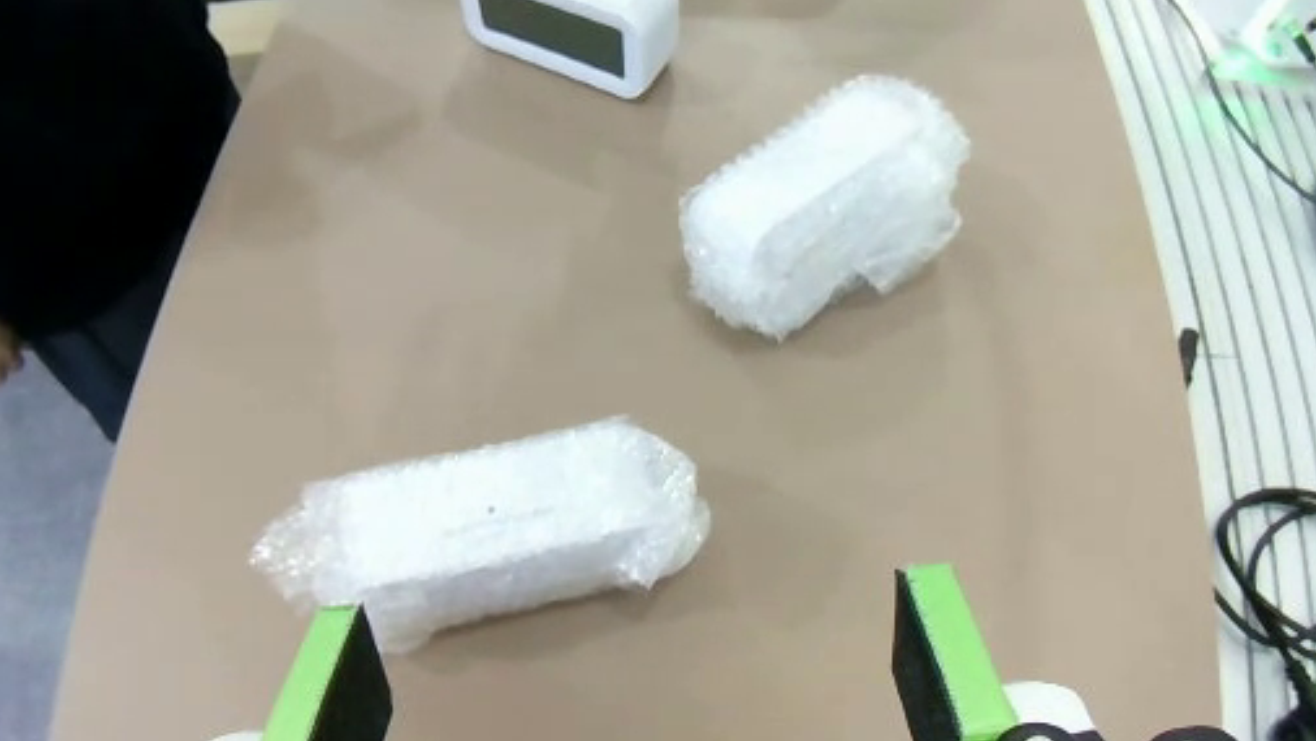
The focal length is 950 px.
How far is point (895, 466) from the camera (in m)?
0.459
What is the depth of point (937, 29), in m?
0.604
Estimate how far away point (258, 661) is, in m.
0.424
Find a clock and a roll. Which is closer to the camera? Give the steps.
Clock: pixel (568, 11), depth ≈ 54.0 cm
Roll: pixel (482, 534), depth ≈ 37.1 cm
Depths: 37.1 < 54.0
Closer: roll
